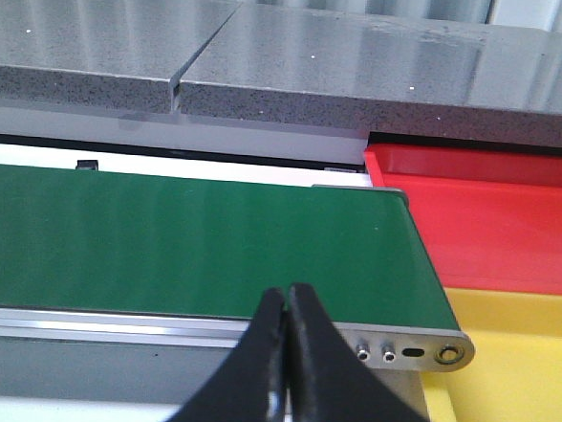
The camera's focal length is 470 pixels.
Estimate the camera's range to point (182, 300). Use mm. 259
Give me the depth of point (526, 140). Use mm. 518
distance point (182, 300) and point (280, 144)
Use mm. 324
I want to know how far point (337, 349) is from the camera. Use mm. 84
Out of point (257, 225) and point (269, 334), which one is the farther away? point (257, 225)
